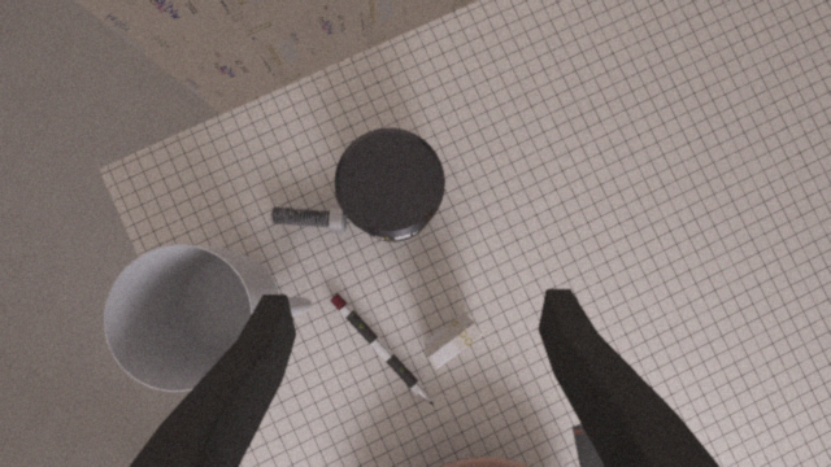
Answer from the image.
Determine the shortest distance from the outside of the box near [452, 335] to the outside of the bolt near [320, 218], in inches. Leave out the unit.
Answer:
4.7
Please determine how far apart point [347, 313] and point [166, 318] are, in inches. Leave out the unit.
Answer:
5.8
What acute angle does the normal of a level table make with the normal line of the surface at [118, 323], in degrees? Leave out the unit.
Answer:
89
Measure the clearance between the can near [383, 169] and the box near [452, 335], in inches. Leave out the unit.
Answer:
3.2
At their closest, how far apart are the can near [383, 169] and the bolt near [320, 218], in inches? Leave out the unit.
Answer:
0.2
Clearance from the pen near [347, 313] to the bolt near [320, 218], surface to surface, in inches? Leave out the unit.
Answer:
2.1
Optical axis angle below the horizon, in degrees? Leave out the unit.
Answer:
87
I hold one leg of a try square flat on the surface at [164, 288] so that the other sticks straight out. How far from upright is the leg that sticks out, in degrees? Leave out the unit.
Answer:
83
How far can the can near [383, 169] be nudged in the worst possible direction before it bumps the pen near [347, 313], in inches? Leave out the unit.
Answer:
2.3
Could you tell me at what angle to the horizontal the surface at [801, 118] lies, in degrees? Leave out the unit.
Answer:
0
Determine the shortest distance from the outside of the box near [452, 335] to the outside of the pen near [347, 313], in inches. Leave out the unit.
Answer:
1.0
